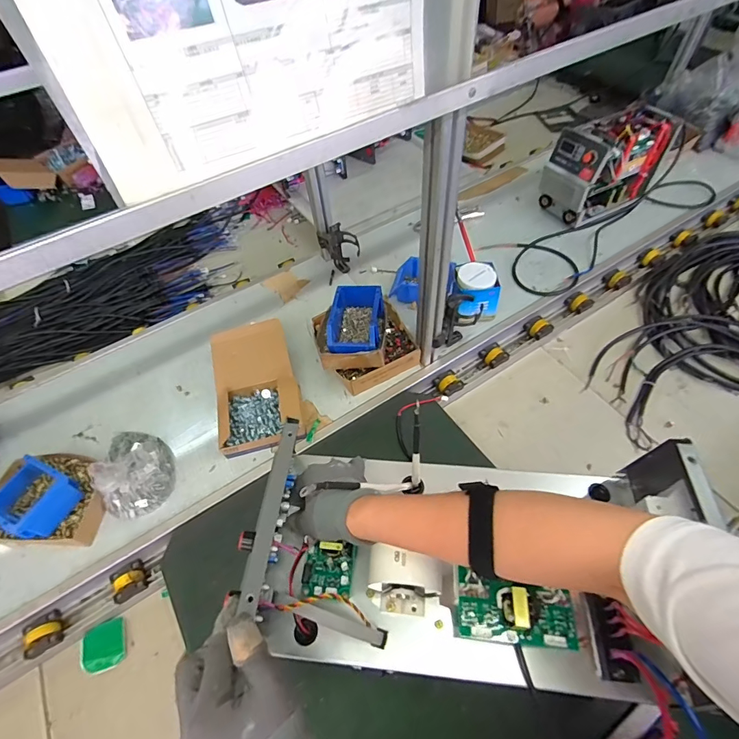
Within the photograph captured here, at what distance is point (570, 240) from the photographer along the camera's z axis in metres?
1.14

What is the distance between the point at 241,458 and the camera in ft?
2.66

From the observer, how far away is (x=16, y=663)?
0.69m

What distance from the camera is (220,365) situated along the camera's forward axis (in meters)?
0.89

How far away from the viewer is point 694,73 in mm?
1446

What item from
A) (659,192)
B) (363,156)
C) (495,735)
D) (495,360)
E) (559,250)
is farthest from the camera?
(363,156)

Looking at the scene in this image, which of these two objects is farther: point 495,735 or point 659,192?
point 659,192

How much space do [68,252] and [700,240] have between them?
1.60 metres

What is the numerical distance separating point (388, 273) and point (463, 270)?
9.67 inches

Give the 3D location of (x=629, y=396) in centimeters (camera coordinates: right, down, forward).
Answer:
(61.1, 6.4, 94.5)

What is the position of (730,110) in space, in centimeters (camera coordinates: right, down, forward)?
(122.5, -88.1, 136.6)

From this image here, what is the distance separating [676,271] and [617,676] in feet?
3.89

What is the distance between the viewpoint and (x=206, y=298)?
3.936 ft

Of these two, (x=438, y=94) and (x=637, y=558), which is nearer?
(x=637, y=558)

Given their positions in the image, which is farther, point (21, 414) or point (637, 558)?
point (21, 414)

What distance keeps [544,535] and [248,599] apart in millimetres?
247

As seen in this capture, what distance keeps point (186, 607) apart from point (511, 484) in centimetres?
56.0

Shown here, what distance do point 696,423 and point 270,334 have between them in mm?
991

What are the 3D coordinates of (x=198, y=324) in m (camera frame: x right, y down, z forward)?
(-0.449, -0.118, 1.057)

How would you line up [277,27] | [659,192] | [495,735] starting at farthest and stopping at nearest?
1. [659,192]
2. [495,735]
3. [277,27]

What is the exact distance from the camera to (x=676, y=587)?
23.4 centimetres

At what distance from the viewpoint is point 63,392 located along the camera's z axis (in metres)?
0.97

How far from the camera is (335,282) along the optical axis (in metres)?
1.10
